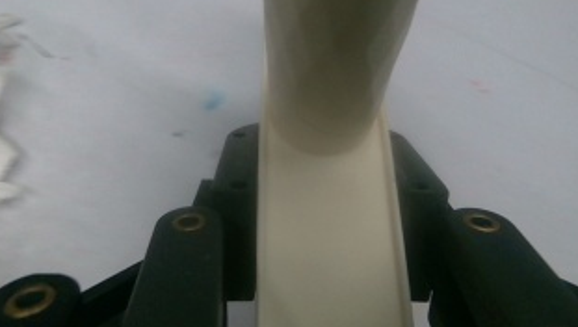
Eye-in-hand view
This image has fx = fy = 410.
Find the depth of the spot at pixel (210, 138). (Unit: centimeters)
17.4 centimeters.
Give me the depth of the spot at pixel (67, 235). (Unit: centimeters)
14.7 centimeters.
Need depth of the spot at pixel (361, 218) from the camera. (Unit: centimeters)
8.0 centimeters.
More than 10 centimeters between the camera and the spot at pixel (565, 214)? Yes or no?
Yes.
